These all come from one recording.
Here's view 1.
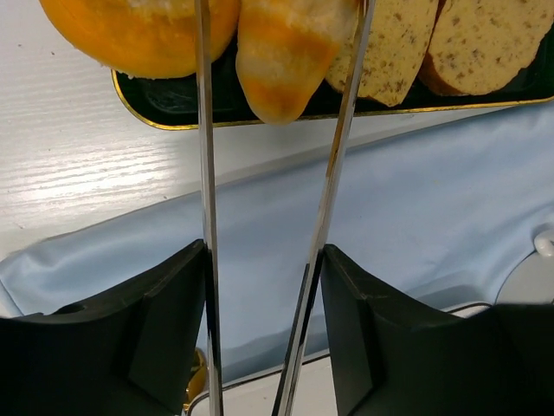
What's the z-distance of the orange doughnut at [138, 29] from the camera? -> Approx. 15.6 centimeters.
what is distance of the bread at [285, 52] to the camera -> Approx. 16.7 centimeters.
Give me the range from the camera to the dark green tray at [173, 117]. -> Approx. 20.3 centimeters.
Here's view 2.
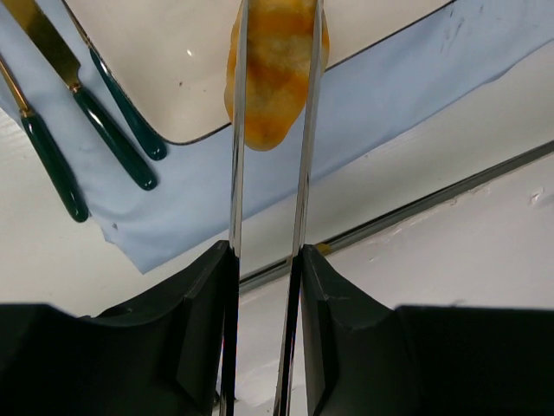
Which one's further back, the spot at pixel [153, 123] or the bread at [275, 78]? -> The spot at pixel [153, 123].
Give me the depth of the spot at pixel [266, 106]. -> Approx. 18.2 centimeters.
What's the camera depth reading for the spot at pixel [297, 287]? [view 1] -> Approx. 25.3 centimeters.
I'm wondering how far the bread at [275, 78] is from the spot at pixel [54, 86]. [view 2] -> Approx. 15.3 centimeters.
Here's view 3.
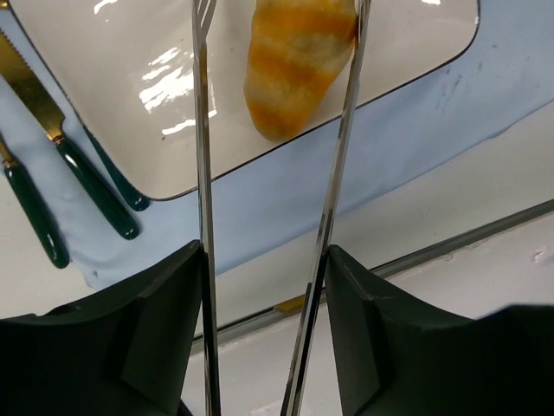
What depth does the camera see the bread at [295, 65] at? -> Approx. 18.7 centimeters.
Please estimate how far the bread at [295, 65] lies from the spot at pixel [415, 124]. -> Approx. 11.5 centimeters.
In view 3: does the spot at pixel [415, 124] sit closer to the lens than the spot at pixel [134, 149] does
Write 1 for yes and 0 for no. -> 0
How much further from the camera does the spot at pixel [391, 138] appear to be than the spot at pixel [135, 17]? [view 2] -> Approx. 7.3 centimeters.
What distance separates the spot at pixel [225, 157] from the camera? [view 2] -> Approx. 26.3 centimeters.
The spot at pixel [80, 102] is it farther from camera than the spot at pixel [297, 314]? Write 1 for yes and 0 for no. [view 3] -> 0
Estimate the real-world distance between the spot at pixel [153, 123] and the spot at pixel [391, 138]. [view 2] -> Approx. 18.6 centimeters.
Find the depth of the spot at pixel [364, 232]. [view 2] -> Approx. 32.0 centimeters.
